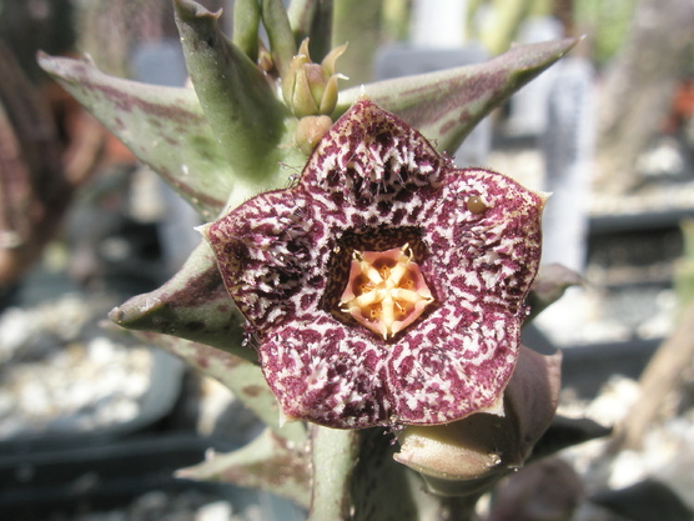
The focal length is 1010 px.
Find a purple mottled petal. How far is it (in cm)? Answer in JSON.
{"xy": [372, 158], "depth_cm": 8.3}
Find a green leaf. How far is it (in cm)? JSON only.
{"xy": [458, 91], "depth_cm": 9.0}
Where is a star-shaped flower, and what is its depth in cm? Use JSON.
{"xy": [383, 277], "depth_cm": 8.9}
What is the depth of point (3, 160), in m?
0.21
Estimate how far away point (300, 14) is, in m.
0.10
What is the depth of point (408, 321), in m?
0.09
